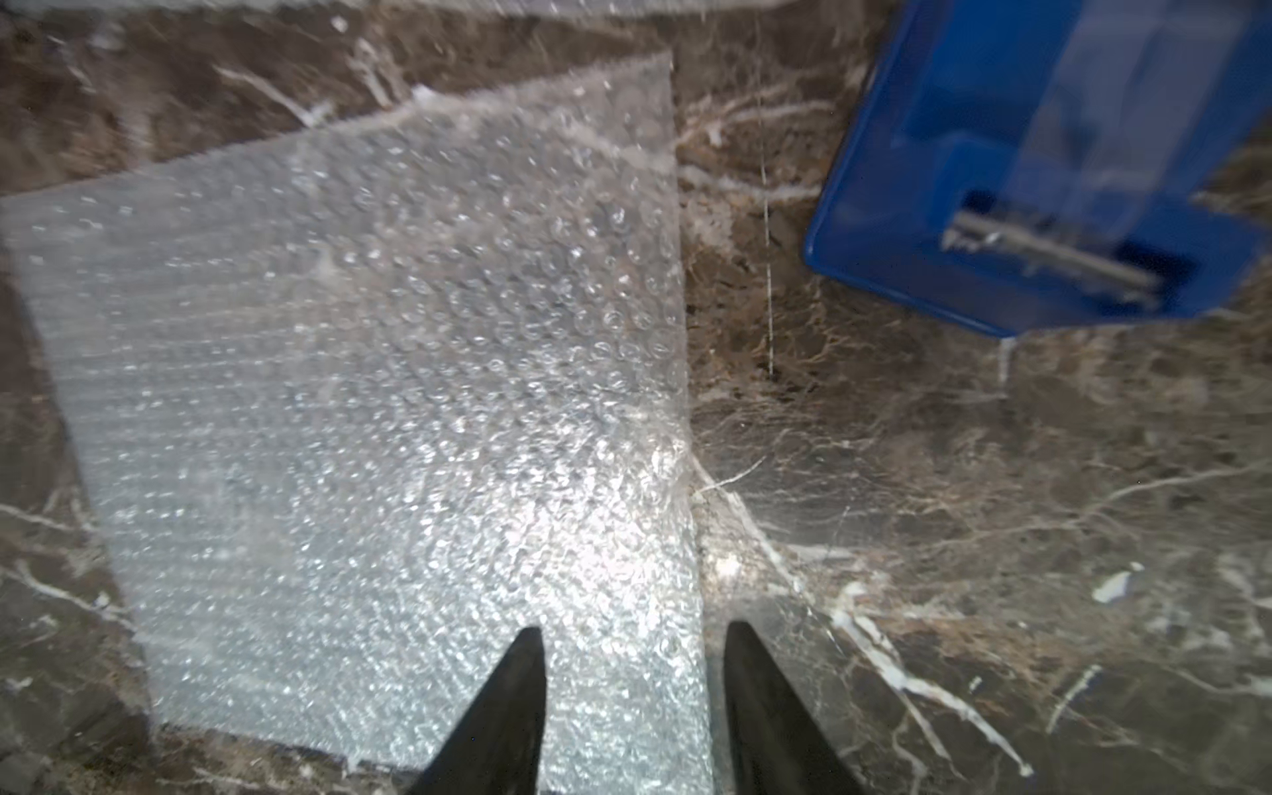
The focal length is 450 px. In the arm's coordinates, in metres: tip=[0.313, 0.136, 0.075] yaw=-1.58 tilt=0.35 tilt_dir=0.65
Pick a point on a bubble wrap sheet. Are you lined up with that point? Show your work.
Bubble wrap sheet: at (360, 324)
Where the gripper would land: (677, 511)
Error right in the picture ≈ -0.125 m
Error up in the picture ≈ 0.060 m
Picture right, in the arm's axes = (cos(yaw), sin(yaw)) = (cos(-1.58), sin(-1.58)) = (-0.009, -1.000)
Picture up, in the arm's axes = (-sin(yaw), cos(yaw)) = (1.000, -0.009)
Move = error right × picture right + error up × picture up = -0.125 × (-0.009, -1.000) + 0.060 × (1.000, -0.009) = (0.061, 0.124) m
New position = tip + move = (0.313, 0.136) + (0.061, 0.124) = (0.374, 0.260) m
Length of the move = √(0.061² + 0.124²) = 0.138 m
Lined up (within 0.02 m)? 0.138 ≥ 0.02, so no
